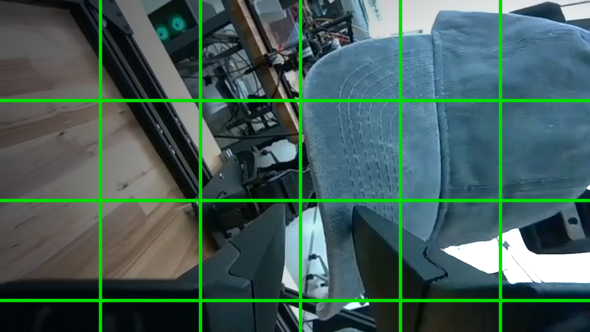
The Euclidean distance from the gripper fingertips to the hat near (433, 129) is 2.5 inches.
